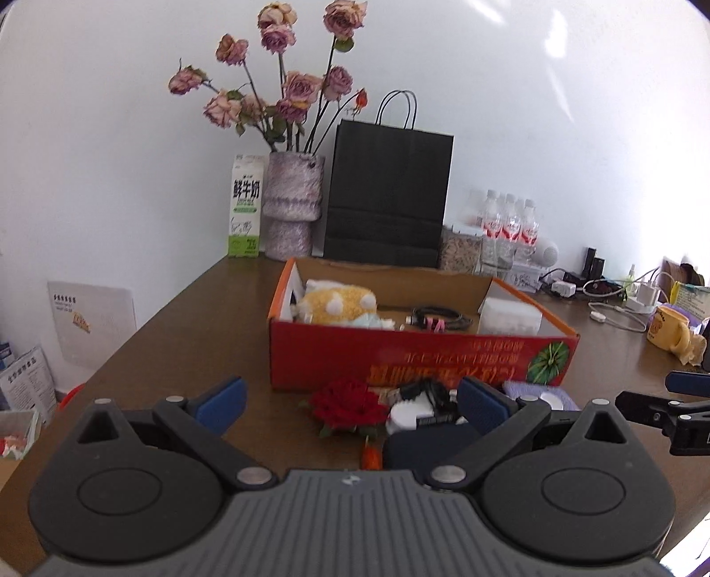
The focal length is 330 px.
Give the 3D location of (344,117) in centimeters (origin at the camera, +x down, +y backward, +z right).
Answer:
(-42.1, -70.1, -1.9)

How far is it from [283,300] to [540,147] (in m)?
0.839

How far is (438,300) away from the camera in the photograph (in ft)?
1.682

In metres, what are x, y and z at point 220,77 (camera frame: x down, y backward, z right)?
(-0.553, -0.656, -0.333)

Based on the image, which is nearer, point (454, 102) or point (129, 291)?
point (454, 102)

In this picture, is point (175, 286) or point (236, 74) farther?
point (175, 286)

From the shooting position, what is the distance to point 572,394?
319 mm

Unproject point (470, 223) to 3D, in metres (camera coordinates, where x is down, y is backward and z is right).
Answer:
(-0.190, -0.815, 0.308)

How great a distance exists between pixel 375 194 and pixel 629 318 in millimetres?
729

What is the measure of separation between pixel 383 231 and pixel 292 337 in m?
0.481

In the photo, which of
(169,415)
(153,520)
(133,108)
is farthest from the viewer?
(133,108)

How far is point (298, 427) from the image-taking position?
24.9 cm

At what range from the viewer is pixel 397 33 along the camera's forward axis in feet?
2.093

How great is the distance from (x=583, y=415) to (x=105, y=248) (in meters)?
1.084

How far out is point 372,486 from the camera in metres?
0.056

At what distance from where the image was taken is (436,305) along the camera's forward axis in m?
0.515

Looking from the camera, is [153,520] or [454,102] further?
[454,102]

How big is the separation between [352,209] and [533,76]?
66.8 cm

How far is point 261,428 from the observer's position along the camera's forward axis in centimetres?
24.2

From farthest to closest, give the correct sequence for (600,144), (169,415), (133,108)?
(600,144), (133,108), (169,415)

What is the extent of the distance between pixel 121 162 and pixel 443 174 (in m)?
0.847

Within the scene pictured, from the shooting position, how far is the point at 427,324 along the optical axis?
429mm

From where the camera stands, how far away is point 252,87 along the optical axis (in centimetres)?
64.6
